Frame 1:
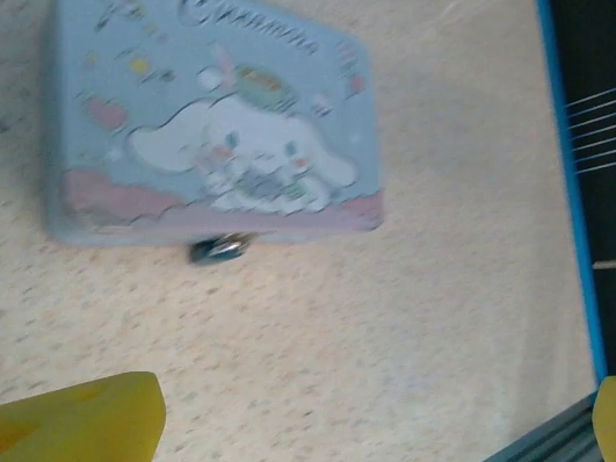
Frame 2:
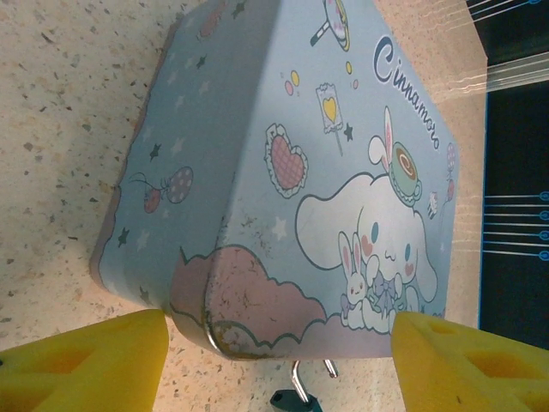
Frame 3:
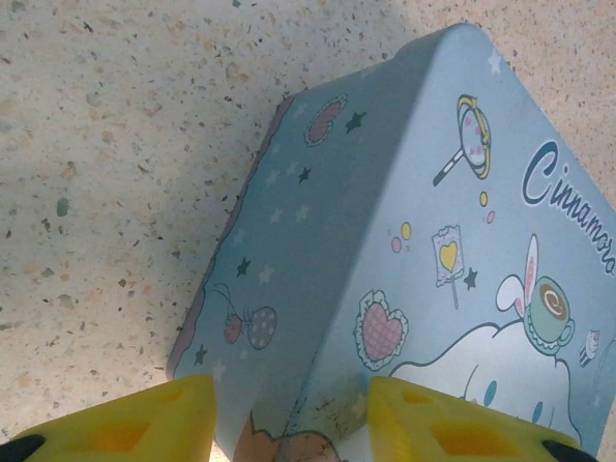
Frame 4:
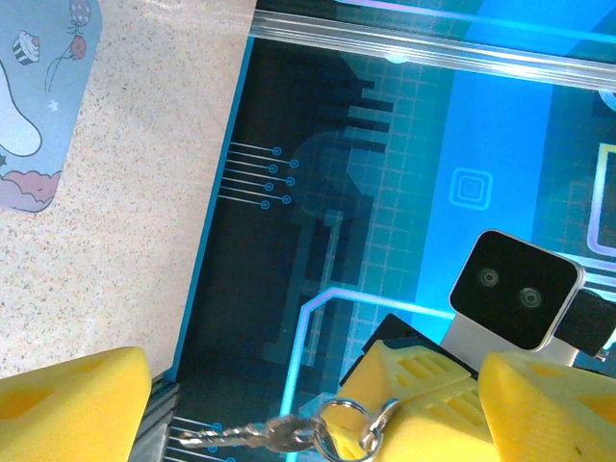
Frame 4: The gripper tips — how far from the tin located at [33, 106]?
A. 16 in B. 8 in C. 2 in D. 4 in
B. 8 in
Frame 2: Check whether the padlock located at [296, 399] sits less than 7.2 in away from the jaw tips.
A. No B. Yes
B. Yes
